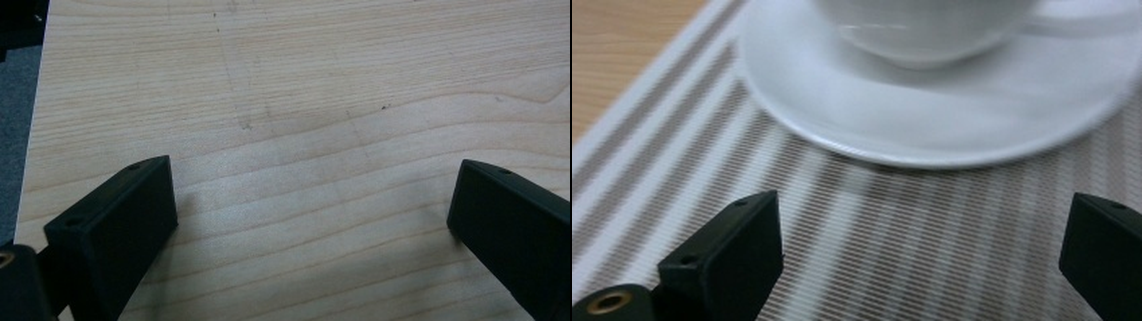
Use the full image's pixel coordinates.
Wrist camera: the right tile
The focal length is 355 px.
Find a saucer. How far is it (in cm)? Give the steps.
Position in the image: (948, 98)
Edge pixels: (748, 84), (1134, 84)
Span in pixels = 1134 - 748 = 386 px
Physical span ≈ 16.4 cm
Depth = focal length · physical span / span in pixels = 355 · 16.4 / 386 = 15.1 cm
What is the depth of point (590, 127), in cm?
17.9
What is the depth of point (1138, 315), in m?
0.072
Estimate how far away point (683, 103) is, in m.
0.183
